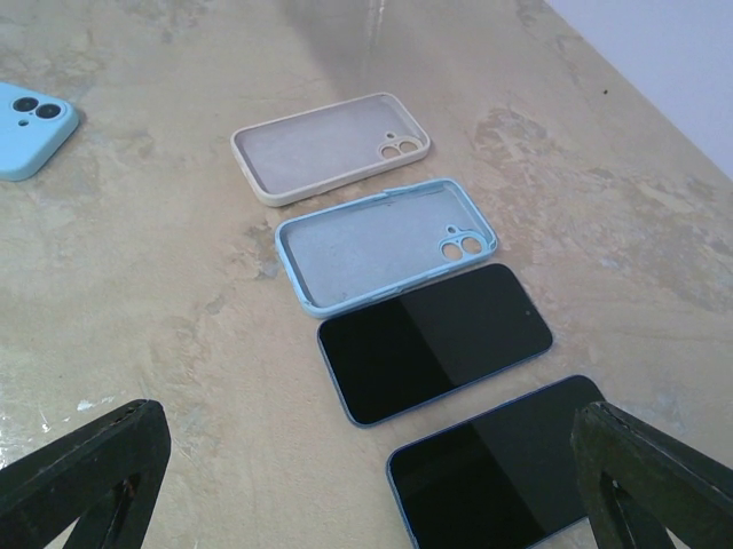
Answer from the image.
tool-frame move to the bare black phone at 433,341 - right: 3.9 centimetres, down: 9.2 centimetres, forward: 16.6 centimetres
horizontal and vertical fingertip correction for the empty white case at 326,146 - left: 3.7 centimetres, up: 0.4 centimetres
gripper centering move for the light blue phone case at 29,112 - left: 25.1 centimetres, up: 3.4 centimetres
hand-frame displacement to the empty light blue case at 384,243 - right: 0.9 centimetres, down: 5.1 centimetres, forward: 22.7 centimetres
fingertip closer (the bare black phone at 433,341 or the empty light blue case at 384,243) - the bare black phone
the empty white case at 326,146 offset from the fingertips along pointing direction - 29.9 centimetres
